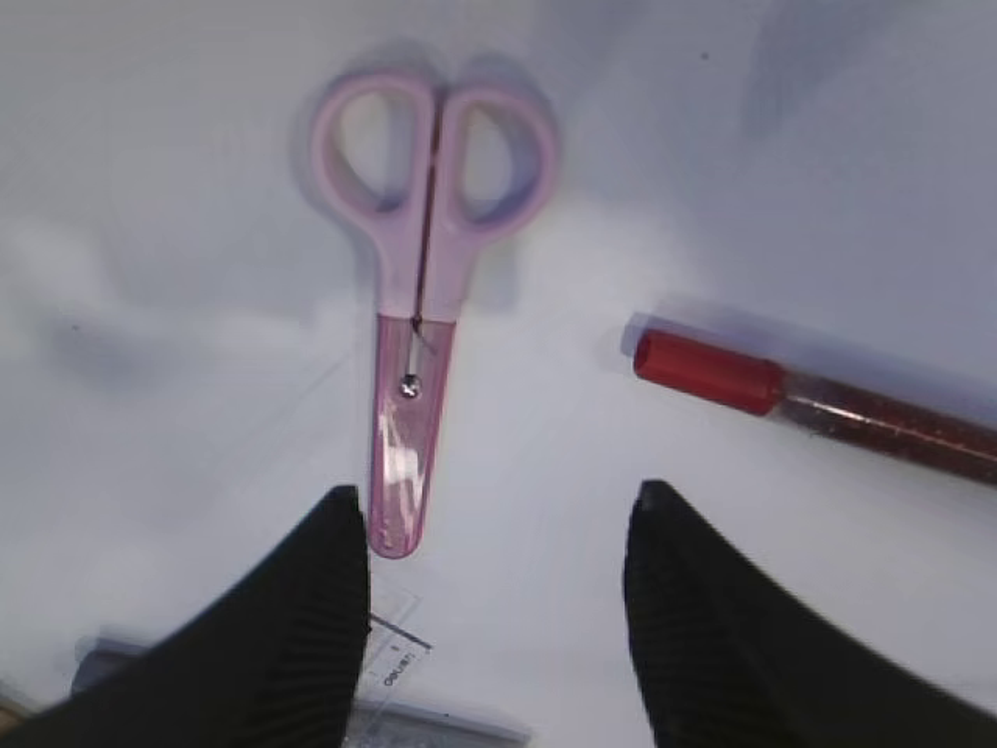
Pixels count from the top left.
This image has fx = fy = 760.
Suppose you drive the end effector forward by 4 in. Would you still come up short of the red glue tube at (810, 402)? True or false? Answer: false
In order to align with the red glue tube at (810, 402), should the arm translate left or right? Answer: right
